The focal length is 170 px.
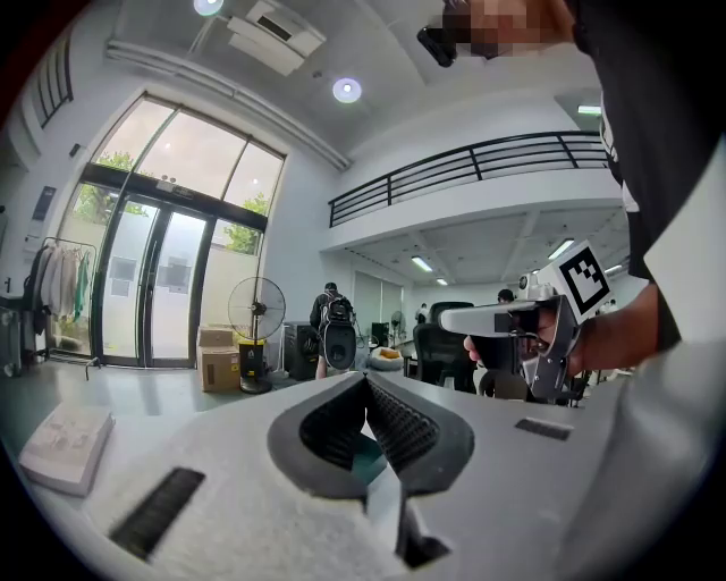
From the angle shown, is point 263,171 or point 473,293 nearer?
point 263,171

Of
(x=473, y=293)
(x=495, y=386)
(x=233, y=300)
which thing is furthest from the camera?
(x=473, y=293)

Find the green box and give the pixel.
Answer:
(366,461)

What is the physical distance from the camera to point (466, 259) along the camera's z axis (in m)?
4.31

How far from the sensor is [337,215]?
3.94m

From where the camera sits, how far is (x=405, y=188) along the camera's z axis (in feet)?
9.51

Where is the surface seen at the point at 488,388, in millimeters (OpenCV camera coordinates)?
(949, 762, 1021)

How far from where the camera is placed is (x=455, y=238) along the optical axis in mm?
3309

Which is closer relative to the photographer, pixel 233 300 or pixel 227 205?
pixel 233 300

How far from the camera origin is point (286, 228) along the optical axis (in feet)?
10.27

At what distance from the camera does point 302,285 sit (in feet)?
11.15

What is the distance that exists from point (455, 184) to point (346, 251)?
302.8 cm

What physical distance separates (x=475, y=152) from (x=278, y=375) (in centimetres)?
485.9

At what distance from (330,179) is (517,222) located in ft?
14.56

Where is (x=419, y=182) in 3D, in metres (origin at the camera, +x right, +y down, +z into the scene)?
(1.009, -1.948, 2.739)

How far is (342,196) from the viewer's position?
3.77m

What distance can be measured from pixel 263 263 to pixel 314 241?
1299 millimetres

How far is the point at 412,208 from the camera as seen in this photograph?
256.5 centimetres
